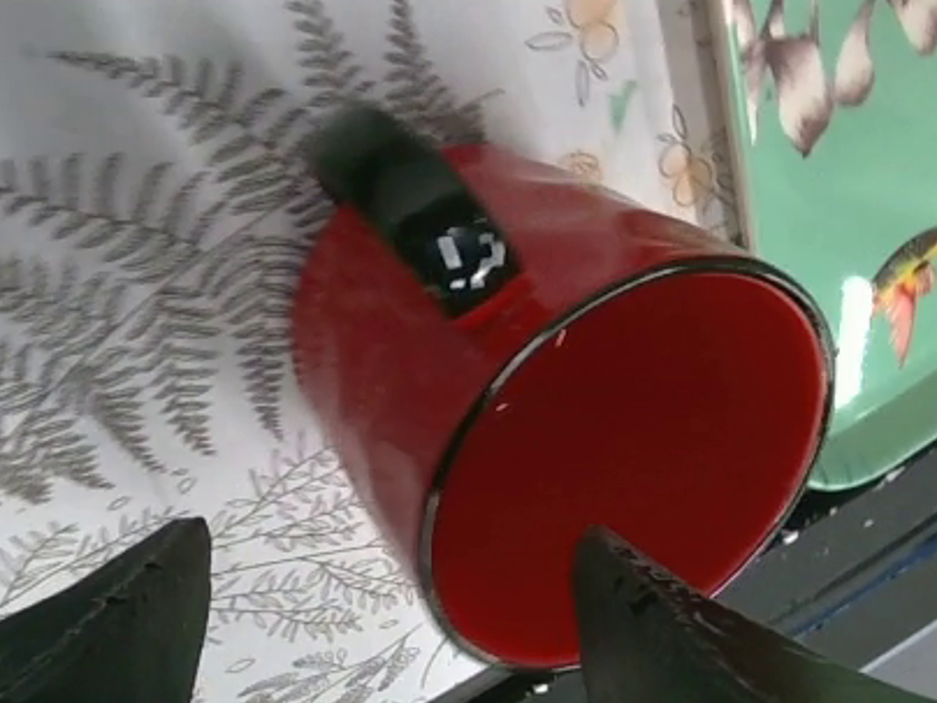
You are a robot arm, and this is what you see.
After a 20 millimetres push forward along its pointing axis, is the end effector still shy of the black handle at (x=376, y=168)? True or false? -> true
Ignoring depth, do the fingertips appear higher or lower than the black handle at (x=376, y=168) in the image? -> lower
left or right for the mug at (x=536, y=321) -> right
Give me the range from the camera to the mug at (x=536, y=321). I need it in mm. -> 134 millimetres
